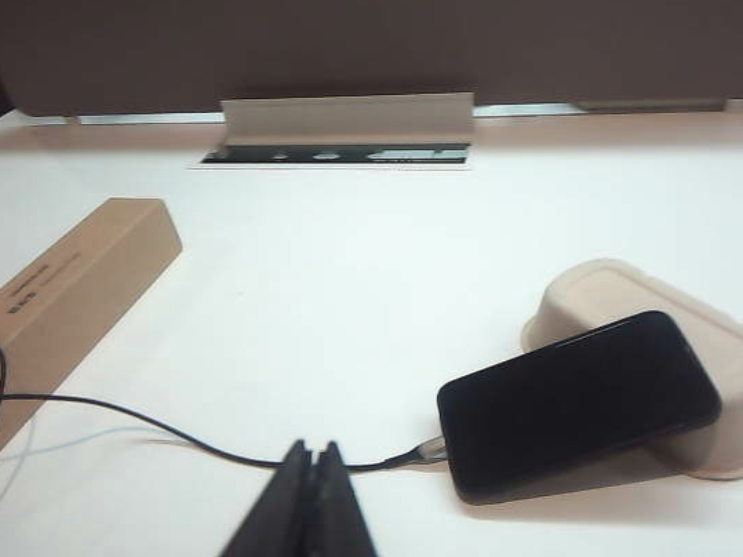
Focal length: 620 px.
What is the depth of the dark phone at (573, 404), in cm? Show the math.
Real size ≈ 16.1 cm
Edges: (447, 451), (696, 359)
Size in pixels = √((696 - 447)² + (451 - 359)²) = 265 px
Depth = focal length · real size / size in pixels = 620 · 16.1 / 265 = 37.7 cm
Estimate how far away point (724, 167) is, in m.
0.68
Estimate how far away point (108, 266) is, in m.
0.58
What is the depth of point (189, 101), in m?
0.97
